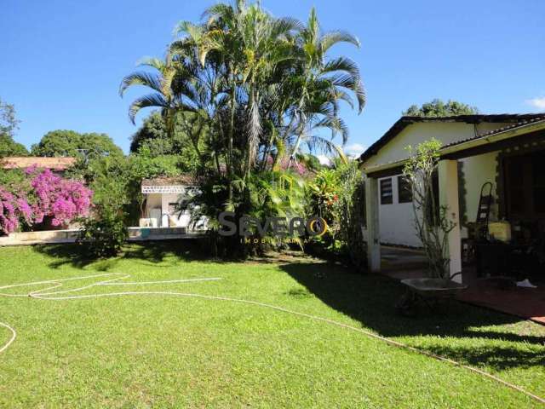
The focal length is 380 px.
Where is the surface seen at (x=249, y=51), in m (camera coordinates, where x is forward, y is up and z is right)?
(10.45, 4.19, -0.62)

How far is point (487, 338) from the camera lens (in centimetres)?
462

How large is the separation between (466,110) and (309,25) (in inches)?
966

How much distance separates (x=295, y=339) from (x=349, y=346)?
676 millimetres

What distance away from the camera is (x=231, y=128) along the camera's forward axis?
1144 cm

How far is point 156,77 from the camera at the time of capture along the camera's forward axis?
435 inches

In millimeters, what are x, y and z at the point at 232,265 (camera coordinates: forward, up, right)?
(10969, -1753, -1140)

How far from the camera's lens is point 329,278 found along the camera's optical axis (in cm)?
895

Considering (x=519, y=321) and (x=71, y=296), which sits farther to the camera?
(x=71, y=296)

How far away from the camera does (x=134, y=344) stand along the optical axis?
4.69 m

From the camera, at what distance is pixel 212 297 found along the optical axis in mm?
7047

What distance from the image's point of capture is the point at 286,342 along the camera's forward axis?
468 centimetres

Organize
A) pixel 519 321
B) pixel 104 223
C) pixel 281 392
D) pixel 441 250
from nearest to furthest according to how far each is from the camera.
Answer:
pixel 281 392 → pixel 519 321 → pixel 441 250 → pixel 104 223

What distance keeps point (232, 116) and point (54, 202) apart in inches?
323

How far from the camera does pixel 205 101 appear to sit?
11812 millimetres

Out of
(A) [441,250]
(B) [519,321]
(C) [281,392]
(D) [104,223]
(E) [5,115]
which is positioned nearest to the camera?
(C) [281,392]

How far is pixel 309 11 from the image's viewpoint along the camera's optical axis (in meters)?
11.2

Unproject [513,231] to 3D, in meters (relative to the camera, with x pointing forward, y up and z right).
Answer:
(8.88, -0.62, 5.60)

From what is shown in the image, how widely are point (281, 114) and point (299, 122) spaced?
64 cm

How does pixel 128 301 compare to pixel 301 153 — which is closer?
pixel 128 301

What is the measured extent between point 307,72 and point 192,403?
10.1 meters

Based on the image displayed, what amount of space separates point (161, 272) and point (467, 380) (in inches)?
315
